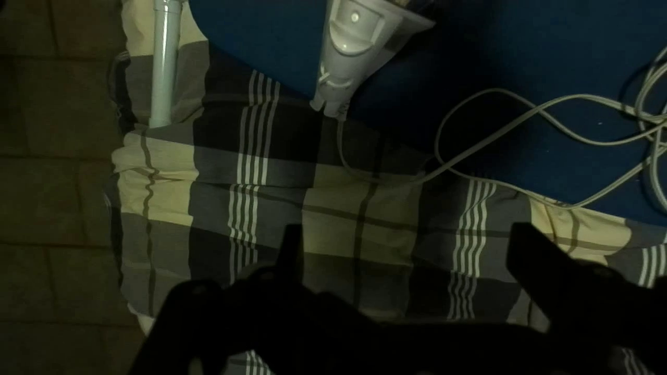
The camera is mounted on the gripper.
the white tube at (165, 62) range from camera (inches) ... 18.9
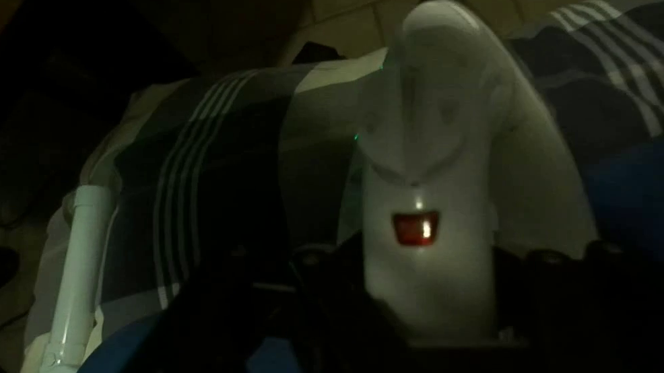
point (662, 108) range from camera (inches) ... 10.9
